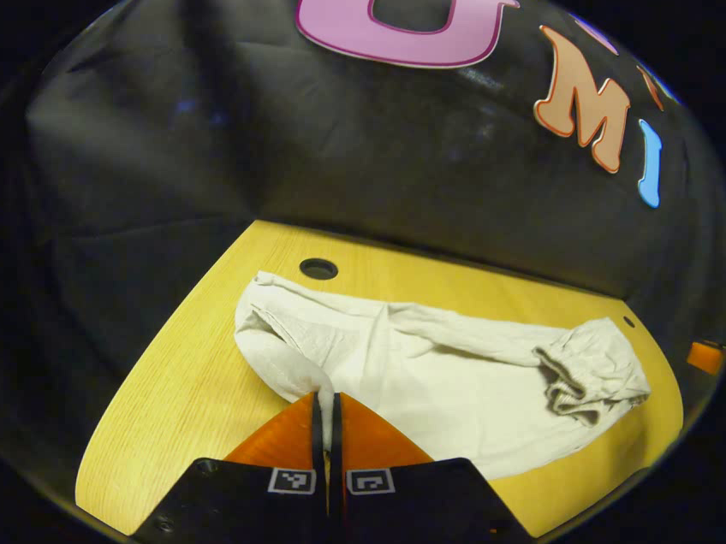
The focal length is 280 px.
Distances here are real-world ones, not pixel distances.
the point at (155, 313) to the point at (358, 352) straight line - 45 centimetres.
far object the point at (251, 397) vs the point at (253, 188) - The point at (253, 188).
the point at (291, 464)-the point at (188, 162) closer to camera - The point at (291, 464).
distance camera to the point at (358, 352) - 23 centimetres.
measured depth of the point at (155, 313) - 43 centimetres.
